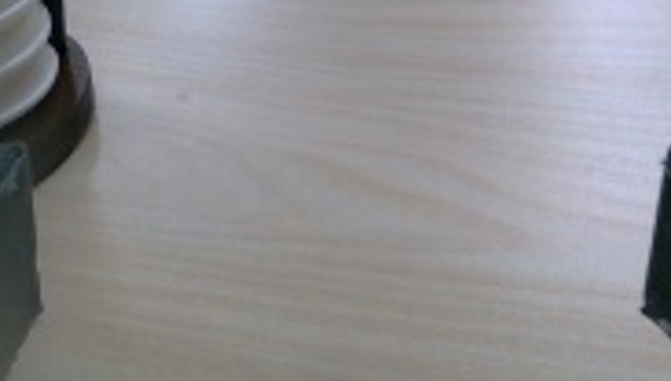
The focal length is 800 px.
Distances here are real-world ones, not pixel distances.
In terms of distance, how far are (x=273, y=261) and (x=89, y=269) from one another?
0.043 meters

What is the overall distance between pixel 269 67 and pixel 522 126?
3.24 inches

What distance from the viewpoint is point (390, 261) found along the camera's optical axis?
19.0 centimetres

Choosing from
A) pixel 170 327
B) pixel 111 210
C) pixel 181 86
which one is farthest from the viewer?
pixel 181 86

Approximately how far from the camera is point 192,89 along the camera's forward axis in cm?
24.9

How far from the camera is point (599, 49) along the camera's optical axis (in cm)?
27.5

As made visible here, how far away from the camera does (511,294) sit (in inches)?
7.21

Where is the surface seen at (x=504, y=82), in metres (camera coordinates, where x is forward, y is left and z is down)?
(0.256, -0.053, -0.035)

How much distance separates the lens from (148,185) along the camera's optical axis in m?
0.210

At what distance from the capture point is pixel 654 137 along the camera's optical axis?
23.3cm

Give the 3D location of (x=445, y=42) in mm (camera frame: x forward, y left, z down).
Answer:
(278, -38, -52)

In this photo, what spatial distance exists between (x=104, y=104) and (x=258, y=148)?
54 mm

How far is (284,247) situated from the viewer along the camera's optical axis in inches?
7.59

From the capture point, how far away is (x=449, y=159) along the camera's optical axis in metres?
0.223

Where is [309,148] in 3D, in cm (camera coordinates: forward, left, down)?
(22.6, 0.8, -1.2)

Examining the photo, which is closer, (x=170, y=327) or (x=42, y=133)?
(x=170, y=327)

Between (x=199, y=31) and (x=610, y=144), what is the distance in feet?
0.468

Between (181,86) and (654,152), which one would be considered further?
(181,86)

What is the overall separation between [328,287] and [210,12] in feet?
0.482

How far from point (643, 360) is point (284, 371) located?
7.3 centimetres

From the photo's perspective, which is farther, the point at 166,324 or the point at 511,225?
the point at 511,225

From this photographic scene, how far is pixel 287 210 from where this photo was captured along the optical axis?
0.203 metres

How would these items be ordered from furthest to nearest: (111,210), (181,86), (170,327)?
(181,86) → (111,210) → (170,327)
